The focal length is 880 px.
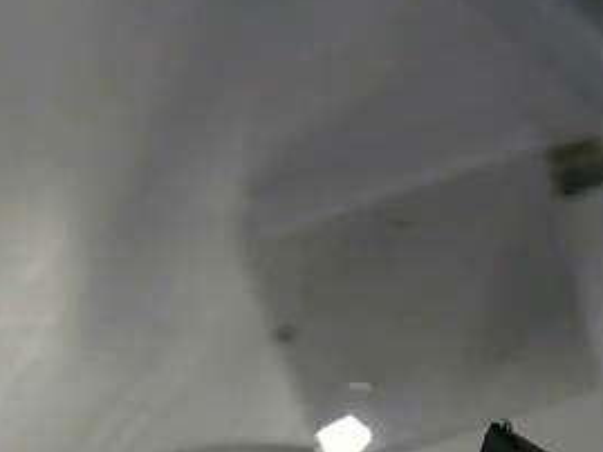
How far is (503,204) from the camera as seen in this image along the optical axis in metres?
0.18

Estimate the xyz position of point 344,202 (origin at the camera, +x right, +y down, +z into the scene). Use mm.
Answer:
(9, -4, 184)

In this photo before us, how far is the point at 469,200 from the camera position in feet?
0.61

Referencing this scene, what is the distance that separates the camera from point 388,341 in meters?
0.19

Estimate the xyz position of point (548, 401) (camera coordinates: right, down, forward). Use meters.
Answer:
(0.055, 0.039, 0.196)

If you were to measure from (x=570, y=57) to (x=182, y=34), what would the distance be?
75 millimetres

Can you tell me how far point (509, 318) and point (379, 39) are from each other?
0.07 metres

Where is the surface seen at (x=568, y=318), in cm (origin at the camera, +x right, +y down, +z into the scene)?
(5.7, 2.0, 19.1)

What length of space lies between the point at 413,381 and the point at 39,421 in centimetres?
8.5

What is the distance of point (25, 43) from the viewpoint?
0.18 m

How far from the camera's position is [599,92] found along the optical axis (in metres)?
0.18

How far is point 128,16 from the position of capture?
0.17 meters

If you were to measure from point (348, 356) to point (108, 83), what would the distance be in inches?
3.00

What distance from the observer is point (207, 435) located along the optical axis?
197 millimetres

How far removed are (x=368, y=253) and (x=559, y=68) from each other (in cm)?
5.2

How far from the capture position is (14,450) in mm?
197

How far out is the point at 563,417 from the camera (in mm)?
197
